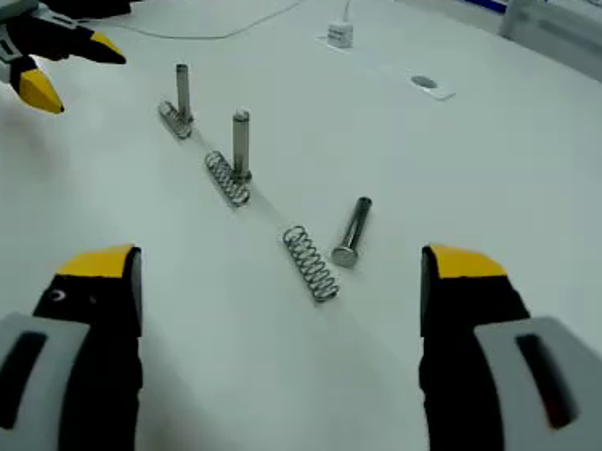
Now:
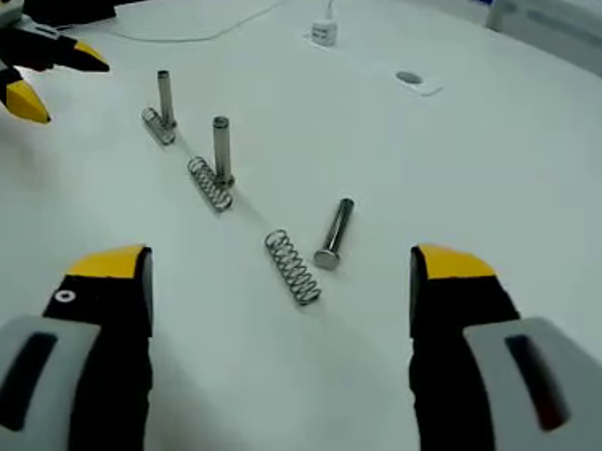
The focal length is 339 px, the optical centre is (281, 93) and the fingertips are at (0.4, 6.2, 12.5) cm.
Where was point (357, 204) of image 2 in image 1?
[374, 202]
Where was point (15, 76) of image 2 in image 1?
[30, 64]
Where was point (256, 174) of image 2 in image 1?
[271, 170]
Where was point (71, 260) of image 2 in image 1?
[67, 258]
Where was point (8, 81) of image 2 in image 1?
[23, 69]
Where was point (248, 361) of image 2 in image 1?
[260, 358]
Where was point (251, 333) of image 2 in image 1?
[265, 329]
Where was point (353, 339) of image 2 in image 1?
[367, 337]
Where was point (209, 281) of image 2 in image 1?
[223, 276]
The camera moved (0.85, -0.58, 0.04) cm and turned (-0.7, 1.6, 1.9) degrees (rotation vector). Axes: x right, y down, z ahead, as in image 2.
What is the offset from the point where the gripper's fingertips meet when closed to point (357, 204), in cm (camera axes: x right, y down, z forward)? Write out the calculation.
Match in image 1: (374, 202)
Lens distortion: too large to triangulate
Estimated depth ≈ 24.2 cm
Right of the camera ≈ 5.7 cm
Down from the camera ≈ 8.4 cm
Offset = (right, down, depth) - fingertips = (5.7, 8.4, 24.2) - (0.4, 6.2, 12.5) = (5.3, 2.2, 11.7) cm
Between the fingers? no
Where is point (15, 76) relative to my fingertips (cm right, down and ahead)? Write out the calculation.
Match in image 1: (30, 64)
Lens distortion: too large to triangulate
Estimated depth ≈ 22.1 cm
Right of the camera ≈ -22.5 cm
Down from the camera ≈ -1.4 cm
Offset = (right, down, depth) - fingertips = (-22.5, -1.4, 22.1) - (0.4, 6.2, 12.5) = (-22.9, -7.6, 9.6) cm
Between the fingers? no
